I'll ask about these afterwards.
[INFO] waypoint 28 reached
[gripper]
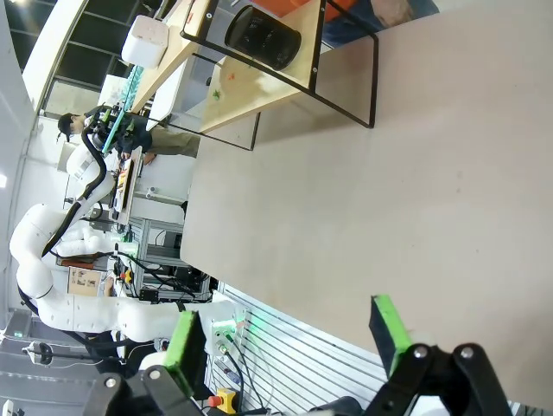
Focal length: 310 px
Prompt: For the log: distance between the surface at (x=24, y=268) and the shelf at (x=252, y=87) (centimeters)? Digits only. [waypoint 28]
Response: 76.5

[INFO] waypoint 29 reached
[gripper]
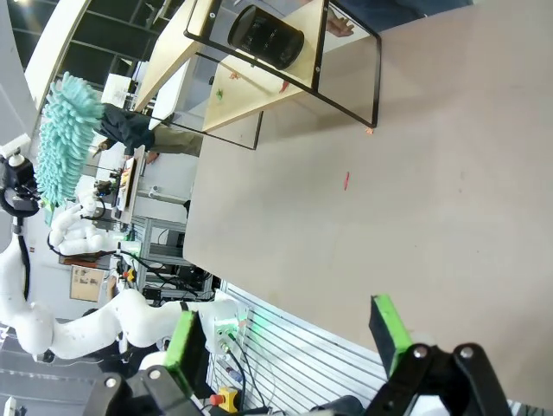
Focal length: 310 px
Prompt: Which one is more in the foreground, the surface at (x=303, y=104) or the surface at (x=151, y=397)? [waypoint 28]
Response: surface at (x=151, y=397)

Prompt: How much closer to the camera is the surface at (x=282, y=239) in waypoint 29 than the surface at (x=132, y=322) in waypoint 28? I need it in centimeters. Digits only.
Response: 10.9

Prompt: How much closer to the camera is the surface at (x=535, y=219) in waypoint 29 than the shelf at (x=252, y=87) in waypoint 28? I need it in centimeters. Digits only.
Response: 27.8

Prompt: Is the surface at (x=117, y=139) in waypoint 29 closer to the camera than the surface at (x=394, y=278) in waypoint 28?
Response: No

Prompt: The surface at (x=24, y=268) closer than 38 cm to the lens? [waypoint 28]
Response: No

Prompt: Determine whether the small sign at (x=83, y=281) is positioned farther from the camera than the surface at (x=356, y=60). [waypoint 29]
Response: Yes

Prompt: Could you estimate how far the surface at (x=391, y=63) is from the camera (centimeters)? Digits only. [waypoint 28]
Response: 50.4

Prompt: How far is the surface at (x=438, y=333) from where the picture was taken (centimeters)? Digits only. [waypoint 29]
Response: 37.1

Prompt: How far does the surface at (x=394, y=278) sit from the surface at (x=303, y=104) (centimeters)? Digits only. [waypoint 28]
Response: 44.9

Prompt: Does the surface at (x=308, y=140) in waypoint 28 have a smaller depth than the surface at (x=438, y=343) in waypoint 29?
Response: No

